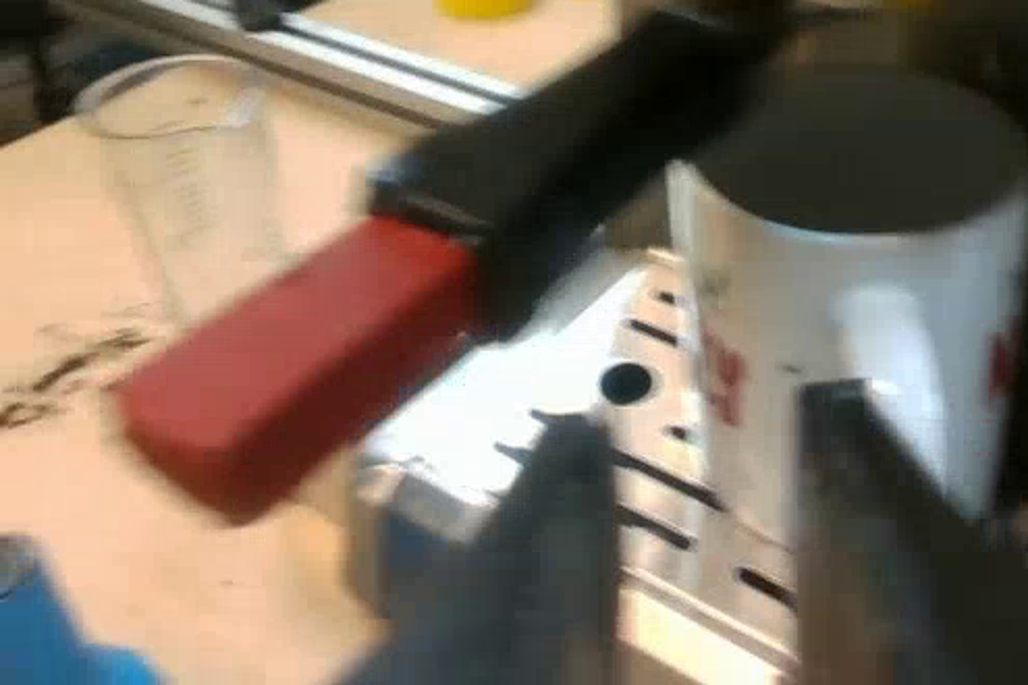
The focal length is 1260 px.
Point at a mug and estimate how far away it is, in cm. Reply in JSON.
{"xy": [852, 229], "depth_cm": 26.1}
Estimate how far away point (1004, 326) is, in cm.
28.6
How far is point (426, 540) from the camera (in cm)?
32.8
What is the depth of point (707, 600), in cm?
30.4
